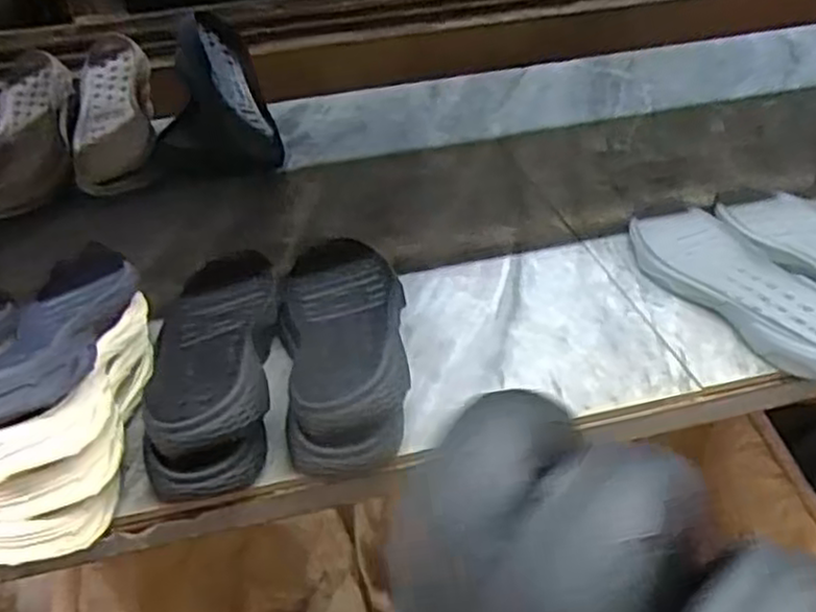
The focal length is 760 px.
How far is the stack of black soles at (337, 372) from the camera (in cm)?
66.1
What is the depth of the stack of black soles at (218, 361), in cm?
64.9
